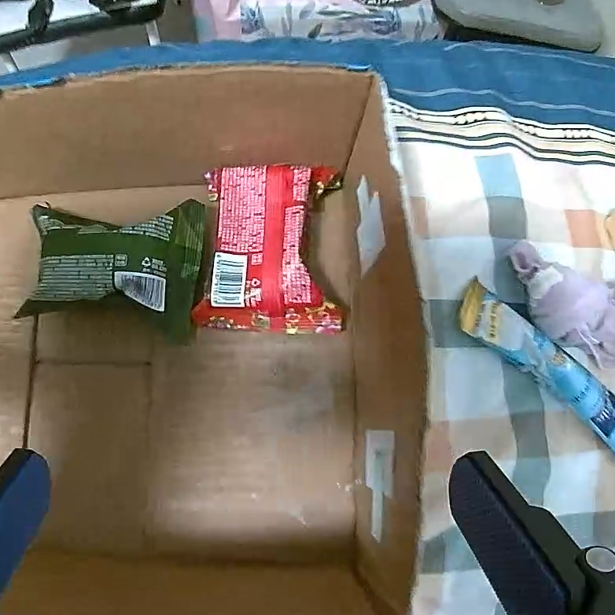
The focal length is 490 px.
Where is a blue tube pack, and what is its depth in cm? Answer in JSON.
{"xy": [494, 322], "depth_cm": 26.7}
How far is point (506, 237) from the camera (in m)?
0.29
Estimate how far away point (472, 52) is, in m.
0.34
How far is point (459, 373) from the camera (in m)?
0.27
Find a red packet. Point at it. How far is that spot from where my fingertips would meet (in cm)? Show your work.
Where the fingertips would meet: at (251, 448), depth ≈ 12.9 cm
Red packet: at (262, 287), depth ≈ 25.8 cm
Ahead = object depth - fingertip depth = 25.8 - 12.9 = 12.9 cm
Right of the fingertips ≈ 0.7 cm
Down from the fingertips ≈ -5.1 cm
Distance = √(ahead² + right² + down²) = √(12.9² + 0.7² + (-5.1)²) = 13.9 cm
